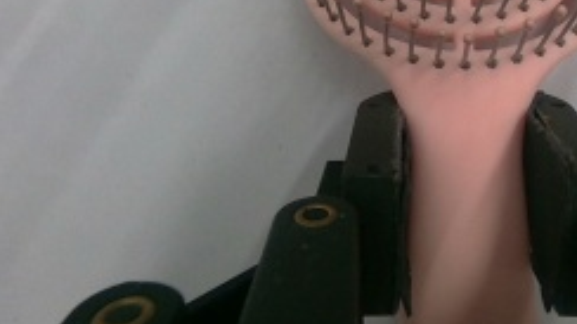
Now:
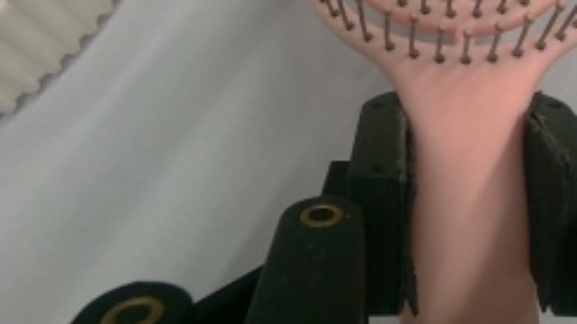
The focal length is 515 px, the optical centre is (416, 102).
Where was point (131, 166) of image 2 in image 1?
[45, 142]
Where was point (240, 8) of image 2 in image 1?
out of view
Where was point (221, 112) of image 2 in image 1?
[151, 68]
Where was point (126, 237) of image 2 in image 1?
[46, 230]
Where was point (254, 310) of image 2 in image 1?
on the gripper
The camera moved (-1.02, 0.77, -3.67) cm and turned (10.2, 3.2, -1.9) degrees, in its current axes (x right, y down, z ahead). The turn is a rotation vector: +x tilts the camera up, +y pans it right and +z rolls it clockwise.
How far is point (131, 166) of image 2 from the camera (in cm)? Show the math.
In image 1: (45, 142)
Lens distortion: small
Corrected for the turn = (45, 142) rotated by (-10.2, -3.2, 1.9) degrees = (-15, 227)
Disparity in x = -15 - 131 = -146 px
Pixels from centre = -15 - 416 = -431 px
Depth = (focal length * move right - pixels from centre * move ahead) / disparity = (515 * (-1.02) - (-431) * (-3.67)) / (-146) = (-525.3 - 1581.77) / (-146) = -2107.07 / (-146) = 14.4 cm
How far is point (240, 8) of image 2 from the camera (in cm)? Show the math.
In image 1: out of view, so can't triangulate
Estimated depth ≈ 16.5 cm
